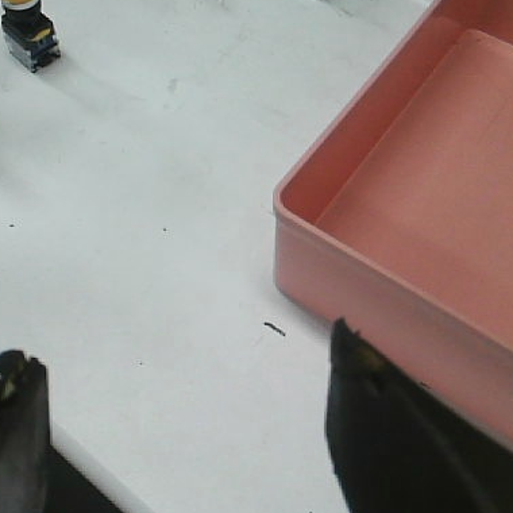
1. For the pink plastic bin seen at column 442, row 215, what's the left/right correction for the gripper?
18.1 centimeters right.
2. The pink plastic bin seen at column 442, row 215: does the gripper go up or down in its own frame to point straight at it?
Down.
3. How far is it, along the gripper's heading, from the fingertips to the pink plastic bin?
33.1 centimeters.
